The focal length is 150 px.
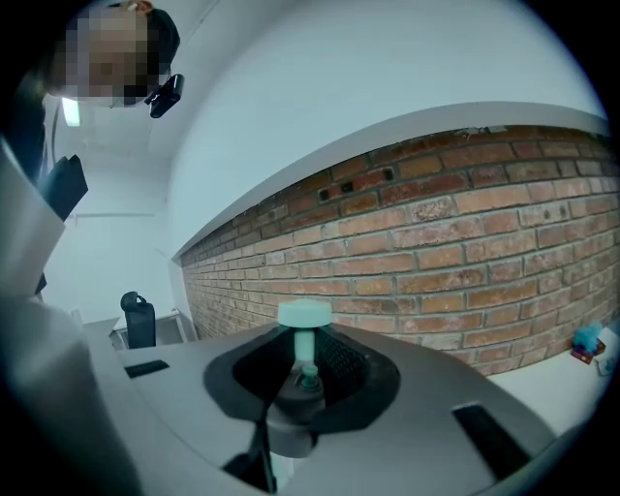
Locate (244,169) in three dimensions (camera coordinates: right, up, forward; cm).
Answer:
(-20.9, 28.5, 44.2)

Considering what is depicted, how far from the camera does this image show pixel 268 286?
0.624 metres

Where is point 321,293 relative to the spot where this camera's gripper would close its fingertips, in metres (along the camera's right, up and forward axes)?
(0.059, -0.084, 0.369)

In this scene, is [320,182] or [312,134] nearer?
[312,134]

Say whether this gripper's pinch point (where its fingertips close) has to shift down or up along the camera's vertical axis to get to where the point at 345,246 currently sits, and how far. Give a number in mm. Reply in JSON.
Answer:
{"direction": "up", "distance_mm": 69}

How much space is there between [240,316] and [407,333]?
2.763 feet

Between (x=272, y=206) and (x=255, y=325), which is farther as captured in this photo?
(x=255, y=325)

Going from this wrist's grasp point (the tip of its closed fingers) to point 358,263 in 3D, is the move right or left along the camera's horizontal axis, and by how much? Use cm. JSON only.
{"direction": "right", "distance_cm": 15.8}

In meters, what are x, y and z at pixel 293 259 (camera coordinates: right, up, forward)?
(-0.046, -0.027, 0.535)

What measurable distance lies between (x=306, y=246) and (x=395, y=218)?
0.942 feet

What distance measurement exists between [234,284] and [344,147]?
840 mm

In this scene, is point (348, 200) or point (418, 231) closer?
point (418, 231)

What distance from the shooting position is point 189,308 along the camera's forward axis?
1761mm

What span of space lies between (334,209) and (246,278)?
1.839 feet

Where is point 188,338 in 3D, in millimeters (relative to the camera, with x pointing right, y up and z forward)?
(-1768, -1310, 1661)

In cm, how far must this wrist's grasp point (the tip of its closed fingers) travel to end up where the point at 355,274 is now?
33.7

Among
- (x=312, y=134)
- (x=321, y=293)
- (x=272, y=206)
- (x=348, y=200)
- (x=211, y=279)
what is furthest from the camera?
(x=211, y=279)

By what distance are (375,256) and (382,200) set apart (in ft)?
0.497

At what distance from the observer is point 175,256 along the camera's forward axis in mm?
1452

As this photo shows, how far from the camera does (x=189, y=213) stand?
0.862 metres

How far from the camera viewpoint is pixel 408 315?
325 mm

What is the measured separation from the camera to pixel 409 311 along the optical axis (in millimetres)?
324

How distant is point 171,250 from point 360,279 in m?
2.113

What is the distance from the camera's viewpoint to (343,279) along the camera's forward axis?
0.429 m

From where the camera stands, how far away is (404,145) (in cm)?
29.3

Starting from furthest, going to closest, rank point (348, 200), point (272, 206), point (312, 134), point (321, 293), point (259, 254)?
point (259, 254), point (272, 206), point (321, 293), point (348, 200), point (312, 134)

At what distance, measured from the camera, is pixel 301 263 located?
51.5 centimetres
